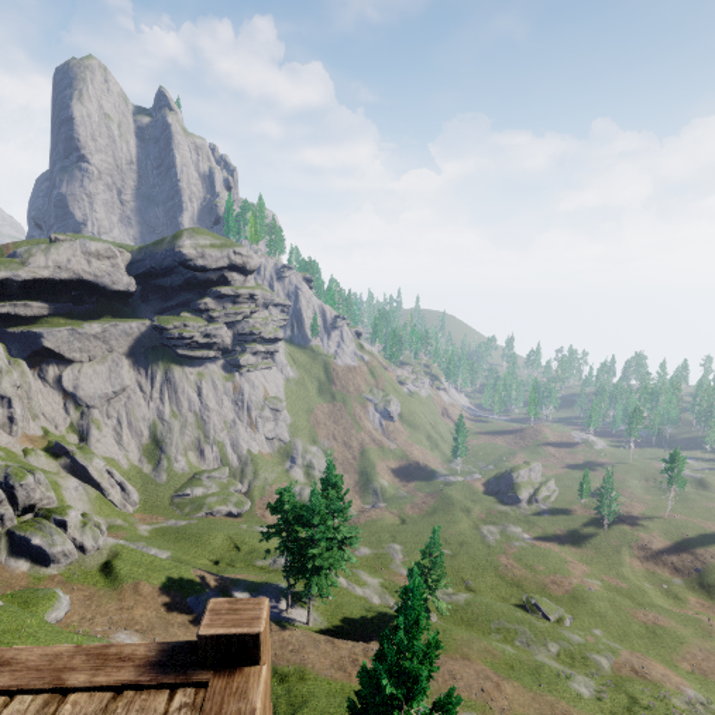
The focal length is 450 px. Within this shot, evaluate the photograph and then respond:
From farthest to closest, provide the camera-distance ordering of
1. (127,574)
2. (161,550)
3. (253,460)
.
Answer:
(253,460) → (161,550) → (127,574)

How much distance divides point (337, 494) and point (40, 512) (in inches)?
1044

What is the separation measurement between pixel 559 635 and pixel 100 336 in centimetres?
7455

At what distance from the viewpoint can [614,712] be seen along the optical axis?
109ft

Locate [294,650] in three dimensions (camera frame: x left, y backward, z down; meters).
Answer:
(5.09, -34.28, 23.54)

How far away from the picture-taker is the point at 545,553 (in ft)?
212

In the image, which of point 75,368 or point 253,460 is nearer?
point 75,368

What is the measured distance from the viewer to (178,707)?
196 cm

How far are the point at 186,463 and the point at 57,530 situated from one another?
35936 millimetres

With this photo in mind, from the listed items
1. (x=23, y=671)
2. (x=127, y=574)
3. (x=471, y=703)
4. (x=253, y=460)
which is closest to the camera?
(x=23, y=671)

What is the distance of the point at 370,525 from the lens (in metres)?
70.2

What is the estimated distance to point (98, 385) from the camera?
7011 cm

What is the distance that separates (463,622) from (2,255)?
87.4 metres

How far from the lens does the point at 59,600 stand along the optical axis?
26.1 meters

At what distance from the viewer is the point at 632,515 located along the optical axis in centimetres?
7575

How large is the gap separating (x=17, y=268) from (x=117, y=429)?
90.0ft

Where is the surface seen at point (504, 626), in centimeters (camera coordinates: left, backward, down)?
(-1518, -4505, 2812)

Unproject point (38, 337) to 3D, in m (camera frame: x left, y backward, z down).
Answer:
(47.34, -66.61, -2.59)

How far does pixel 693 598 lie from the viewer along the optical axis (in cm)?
5920

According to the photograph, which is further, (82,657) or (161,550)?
(161,550)

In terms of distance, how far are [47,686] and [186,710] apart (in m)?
0.69

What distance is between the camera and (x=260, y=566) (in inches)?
2056

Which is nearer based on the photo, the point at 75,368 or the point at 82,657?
the point at 82,657
